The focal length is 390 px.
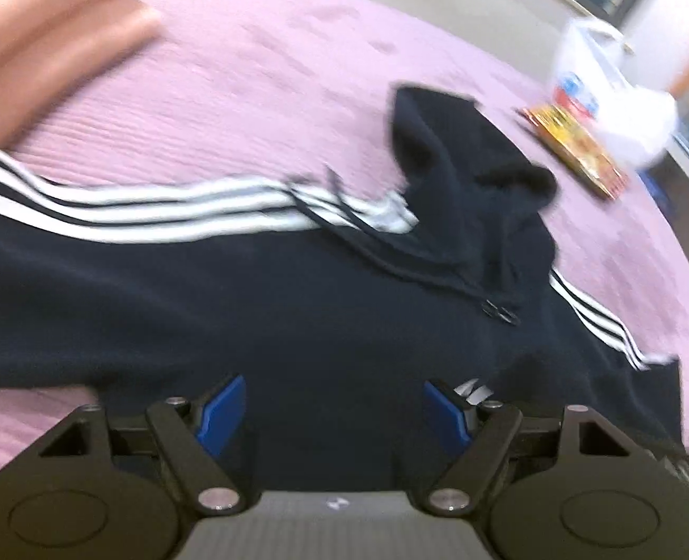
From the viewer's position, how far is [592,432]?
3.10 inches

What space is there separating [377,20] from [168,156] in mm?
766

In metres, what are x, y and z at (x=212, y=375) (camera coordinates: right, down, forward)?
(-0.071, 0.052, 0.201)

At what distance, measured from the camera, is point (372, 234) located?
308 millimetres

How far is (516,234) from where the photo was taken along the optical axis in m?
0.382

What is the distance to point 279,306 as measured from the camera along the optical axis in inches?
9.91

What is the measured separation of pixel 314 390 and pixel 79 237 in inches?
7.20

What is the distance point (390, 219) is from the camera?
1.109 ft

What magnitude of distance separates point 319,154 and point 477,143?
0.594 ft

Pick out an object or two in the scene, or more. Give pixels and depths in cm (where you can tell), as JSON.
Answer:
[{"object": "snack packet", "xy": [575, 152], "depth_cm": 62.2}, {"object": "purple bedspread", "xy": [285, 89], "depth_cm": 44.1}, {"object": "pink pillow", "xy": [11, 20]}, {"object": "dark navy hoodie", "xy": [285, 305], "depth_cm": 25.4}, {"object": "white plastic bag", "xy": [607, 94], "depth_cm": 77.9}]

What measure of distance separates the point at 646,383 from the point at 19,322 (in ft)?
1.841

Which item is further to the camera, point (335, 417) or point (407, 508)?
point (335, 417)

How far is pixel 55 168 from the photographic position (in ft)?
0.842

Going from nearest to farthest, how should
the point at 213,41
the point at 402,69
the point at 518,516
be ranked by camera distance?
the point at 518,516 < the point at 213,41 < the point at 402,69

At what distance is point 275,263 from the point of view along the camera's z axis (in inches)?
10.68

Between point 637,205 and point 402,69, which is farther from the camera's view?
point 637,205

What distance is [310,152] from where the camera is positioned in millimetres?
377

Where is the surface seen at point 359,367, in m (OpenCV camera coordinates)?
(0.010, 0.056, 0.247)
